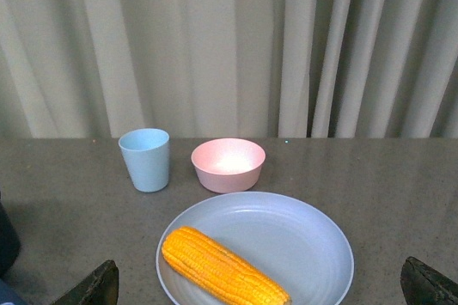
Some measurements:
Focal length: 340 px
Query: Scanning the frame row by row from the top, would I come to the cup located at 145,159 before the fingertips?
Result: yes
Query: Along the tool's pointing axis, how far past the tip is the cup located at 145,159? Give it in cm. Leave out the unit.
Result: 39.4
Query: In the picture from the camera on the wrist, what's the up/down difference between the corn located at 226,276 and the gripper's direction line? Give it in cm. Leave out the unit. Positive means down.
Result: +18.4
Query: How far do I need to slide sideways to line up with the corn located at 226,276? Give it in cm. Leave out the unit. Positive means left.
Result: +1.3
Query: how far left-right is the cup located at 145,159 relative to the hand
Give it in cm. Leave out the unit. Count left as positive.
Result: +13.7
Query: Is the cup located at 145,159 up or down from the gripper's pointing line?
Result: down
